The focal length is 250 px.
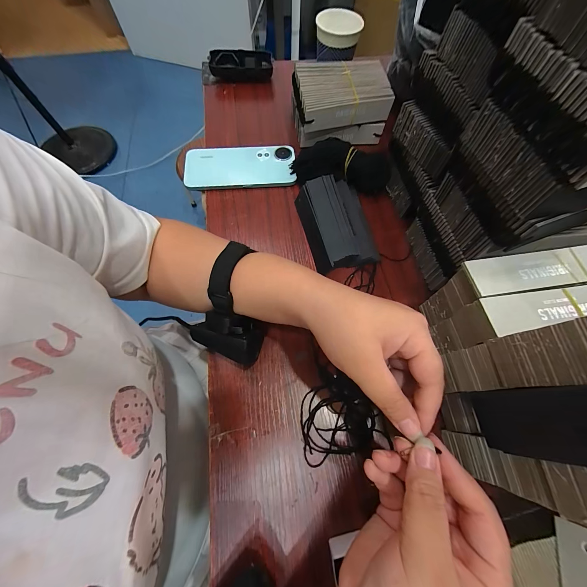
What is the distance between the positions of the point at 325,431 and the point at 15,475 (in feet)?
0.698

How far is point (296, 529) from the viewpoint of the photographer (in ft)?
0.722

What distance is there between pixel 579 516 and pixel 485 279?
0.475ft

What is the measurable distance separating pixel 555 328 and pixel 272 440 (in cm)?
23.1

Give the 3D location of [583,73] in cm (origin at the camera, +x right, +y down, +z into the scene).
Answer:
(15.4, -11.7, 13.5)

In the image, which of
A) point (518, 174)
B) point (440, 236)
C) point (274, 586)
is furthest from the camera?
point (440, 236)

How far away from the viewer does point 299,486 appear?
0.232 m

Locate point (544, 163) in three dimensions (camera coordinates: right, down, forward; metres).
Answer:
(0.160, -0.083, 0.162)

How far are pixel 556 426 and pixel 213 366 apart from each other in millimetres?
259

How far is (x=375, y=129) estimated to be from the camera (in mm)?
391

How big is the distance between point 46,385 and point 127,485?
76 mm

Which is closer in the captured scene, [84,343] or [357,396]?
[84,343]

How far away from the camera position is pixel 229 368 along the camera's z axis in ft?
0.889

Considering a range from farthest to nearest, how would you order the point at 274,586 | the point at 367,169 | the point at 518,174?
1. the point at 367,169
2. the point at 274,586
3. the point at 518,174

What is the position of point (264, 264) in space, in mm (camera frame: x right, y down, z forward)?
(-25, -25, 220)

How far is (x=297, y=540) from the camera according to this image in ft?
0.709

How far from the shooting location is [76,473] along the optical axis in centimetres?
13.3

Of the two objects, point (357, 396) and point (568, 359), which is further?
point (357, 396)

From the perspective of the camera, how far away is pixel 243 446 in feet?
0.798

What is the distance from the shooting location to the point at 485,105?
0.191 meters

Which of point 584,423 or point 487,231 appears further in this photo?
point 487,231

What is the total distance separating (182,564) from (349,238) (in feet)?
1.260

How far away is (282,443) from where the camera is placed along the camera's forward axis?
0.805 feet
